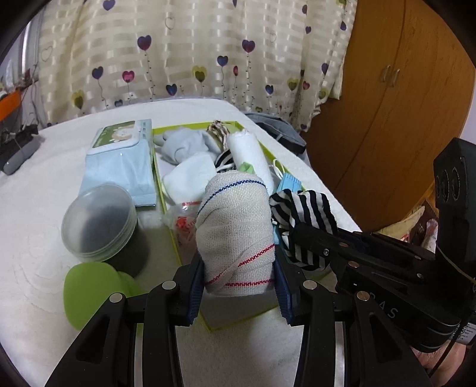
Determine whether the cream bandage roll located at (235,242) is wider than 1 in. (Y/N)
Y
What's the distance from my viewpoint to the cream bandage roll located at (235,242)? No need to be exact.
4 in
